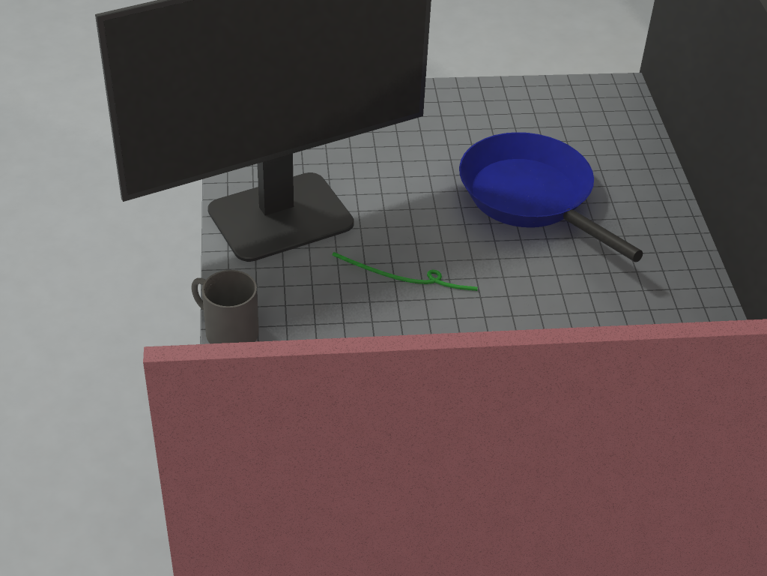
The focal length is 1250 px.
Judging by eye, the pan located at [533, 184] is 226 centimetres from the camera.
The real-world distance between the monitor located at [257, 100] and the pan located at [533, 184] is approximately 56 centimetres.
Between the monitor located at [257, 100] and pixel [354, 565], the lens is nearest to pixel [354, 565].
Relative to the camera, the mug located at [228, 317] sits at a depth of 189 centimetres.
The scene depth at pixel [319, 184] is 223 centimetres.
